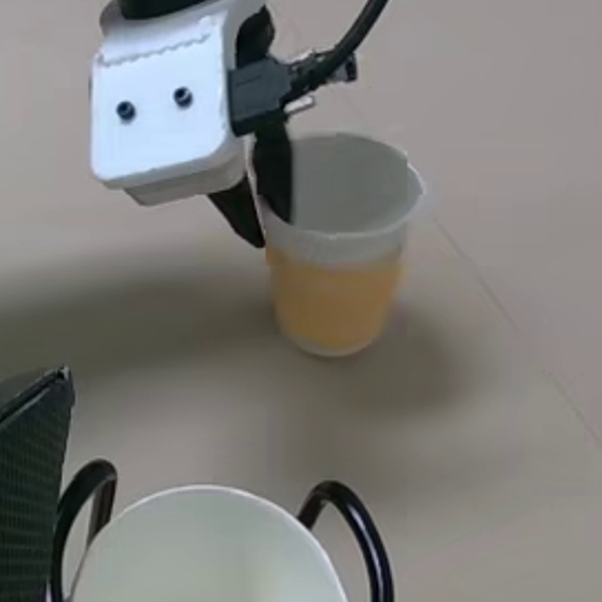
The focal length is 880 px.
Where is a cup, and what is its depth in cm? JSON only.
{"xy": [337, 246], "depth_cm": 36.6}
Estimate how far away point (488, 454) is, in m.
0.410
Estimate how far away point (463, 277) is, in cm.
48.1
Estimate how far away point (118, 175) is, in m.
0.272
